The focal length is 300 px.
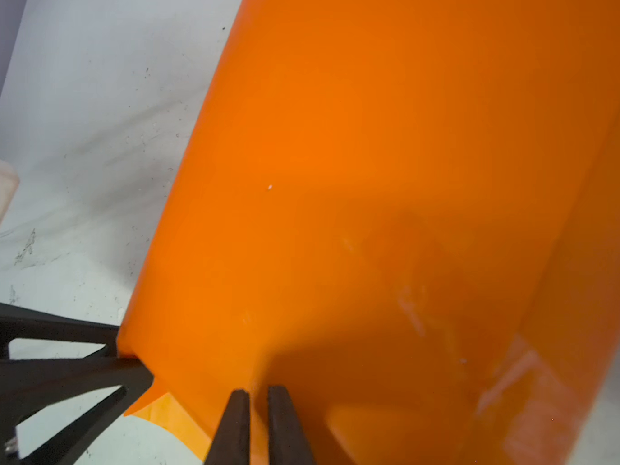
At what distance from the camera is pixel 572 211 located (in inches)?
3.11

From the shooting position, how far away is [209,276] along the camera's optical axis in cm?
10.9

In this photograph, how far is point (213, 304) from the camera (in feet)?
0.35

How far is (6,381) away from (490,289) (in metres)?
0.16

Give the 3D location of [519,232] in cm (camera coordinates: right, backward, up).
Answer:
(4.8, -8.1, 0.0)

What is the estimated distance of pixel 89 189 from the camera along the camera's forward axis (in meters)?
0.26

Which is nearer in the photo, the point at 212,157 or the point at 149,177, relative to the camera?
the point at 212,157

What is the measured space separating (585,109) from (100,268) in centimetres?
29.5

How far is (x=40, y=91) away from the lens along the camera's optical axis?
0.31 metres

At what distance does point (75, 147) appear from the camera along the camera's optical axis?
0.899 feet

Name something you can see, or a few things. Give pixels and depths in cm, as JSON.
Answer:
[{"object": "paper", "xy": [389, 156], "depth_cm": 9.1}]

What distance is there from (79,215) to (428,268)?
12.02 inches

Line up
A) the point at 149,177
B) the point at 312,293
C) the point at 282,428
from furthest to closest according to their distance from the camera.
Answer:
the point at 149,177 > the point at 312,293 > the point at 282,428

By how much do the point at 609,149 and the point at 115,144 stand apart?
305 mm

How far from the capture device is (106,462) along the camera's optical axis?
210 millimetres

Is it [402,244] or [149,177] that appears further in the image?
[149,177]

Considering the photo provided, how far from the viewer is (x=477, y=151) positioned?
8.4 centimetres

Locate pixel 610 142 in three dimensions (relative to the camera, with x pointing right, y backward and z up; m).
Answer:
(0.063, -0.078, 0.018)
